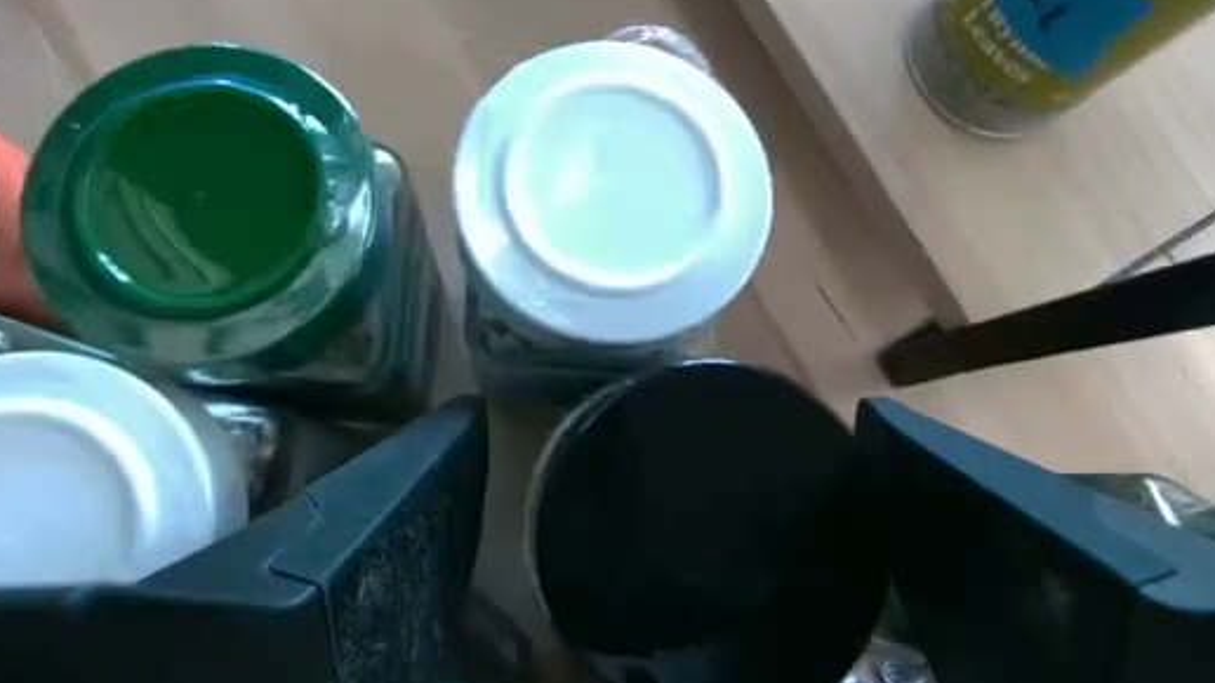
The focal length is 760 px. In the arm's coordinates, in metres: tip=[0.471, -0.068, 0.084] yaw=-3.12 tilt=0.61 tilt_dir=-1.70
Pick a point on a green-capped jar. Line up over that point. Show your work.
Green-capped jar: at (229, 255)
Spot straight below the gripper: (677, 424)
Offset right in the picture: about -0.059 m
Offset up in the picture: about 0.019 m
Picture right, in the arm's axes = (cos(yaw), sin(yaw)) = (cos(-3.12), sin(-3.12)) = (-1.000, -0.022)
Picture up, in the arm's axes = (-sin(yaw), cos(yaw)) = (0.022, -1.000)
Move = offset right * picture right + offset up * picture up = -0.059 * (-1.000, -0.022) + 0.019 * (0.022, -1.000) = (0.059, -0.018) m
New position = tip + move = (0.471, -0.068) + (0.059, -0.018) = (0.530, -0.086) m
Length of the move = sqrt(0.059^2 + (-0.018)^2) = 0.062 m
Already lined up (within 0.02 m)? 0.062 >= 0.02, so no
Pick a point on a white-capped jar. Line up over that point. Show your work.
White-capped jar: at (613, 177)
Spot straight below the gripper: (677, 424)
Offset right in the picture: about -0.010 m
Offset up in the picture: about 0.031 m
Picture right, in the arm's axes = (cos(yaw), sin(yaw)) = (cos(-3.12), sin(-3.12)) = (-1.000, -0.022)
Picture up, in the arm's axes = (-sin(yaw), cos(yaw)) = (0.022, -1.000)
Move = offset right * picture right + offset up * picture up = -0.010 * (-1.000, -0.022) + 0.031 * (0.022, -1.000) = (0.011, -0.031) m
New position = tip + move = (0.471, -0.068) + (0.011, -0.031) = (0.482, -0.099) m
Length of the move = sqrt(0.011^2 + (-0.031)^2) = 0.033 m
Already lined up (within 0.02 m)? 0.033 >= 0.02, so no
